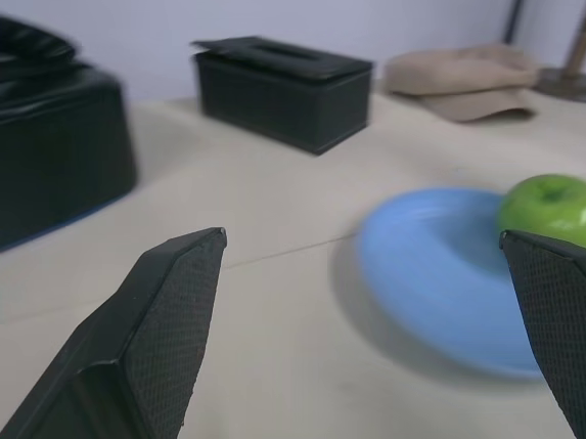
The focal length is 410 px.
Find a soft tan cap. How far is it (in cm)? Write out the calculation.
Pixel: (468, 84)
Edge pixels: (391, 91), (537, 77)
Apparent size = sqrt((537 - 391)**2 + (91 - 77)**2) = 147 px
Actual size ~ 21.0 cm
Depth = focal length * actual size / apparent size = 410 * 21.0 / 147 = 58.6 cm
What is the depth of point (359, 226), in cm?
34.4
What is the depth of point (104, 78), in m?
0.34
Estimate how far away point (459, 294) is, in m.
0.28
